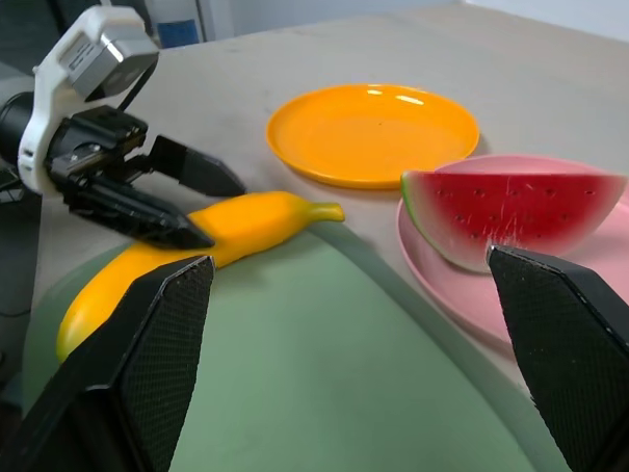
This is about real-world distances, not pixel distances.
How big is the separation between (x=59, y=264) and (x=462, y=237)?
272 mm

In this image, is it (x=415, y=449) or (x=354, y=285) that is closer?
(x=415, y=449)

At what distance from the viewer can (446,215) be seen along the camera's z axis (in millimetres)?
248

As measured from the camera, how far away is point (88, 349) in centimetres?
6.1

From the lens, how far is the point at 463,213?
9.72 inches

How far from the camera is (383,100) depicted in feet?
1.537

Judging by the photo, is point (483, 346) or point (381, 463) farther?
point (483, 346)

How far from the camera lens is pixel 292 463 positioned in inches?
6.93

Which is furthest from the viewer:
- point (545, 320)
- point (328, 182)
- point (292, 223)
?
point (328, 182)

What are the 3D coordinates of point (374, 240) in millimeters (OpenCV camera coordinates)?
(42, 3, 286)

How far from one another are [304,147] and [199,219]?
180mm

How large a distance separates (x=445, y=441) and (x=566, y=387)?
0.413 feet

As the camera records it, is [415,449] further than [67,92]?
No

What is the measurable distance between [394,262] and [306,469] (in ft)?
0.451

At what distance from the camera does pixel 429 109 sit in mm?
440

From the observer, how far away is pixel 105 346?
6.1cm

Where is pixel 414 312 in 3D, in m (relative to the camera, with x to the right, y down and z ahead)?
(0.057, 0.044, 0.236)

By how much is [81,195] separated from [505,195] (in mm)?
243

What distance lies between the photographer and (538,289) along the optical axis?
0.082m

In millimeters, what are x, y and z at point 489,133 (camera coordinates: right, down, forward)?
(174, -102, 407)

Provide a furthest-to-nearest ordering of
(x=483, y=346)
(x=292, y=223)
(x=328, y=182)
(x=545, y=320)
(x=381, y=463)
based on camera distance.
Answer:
(x=328, y=182), (x=292, y=223), (x=483, y=346), (x=381, y=463), (x=545, y=320)

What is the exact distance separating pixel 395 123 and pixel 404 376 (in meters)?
0.298

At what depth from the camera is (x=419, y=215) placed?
249 millimetres
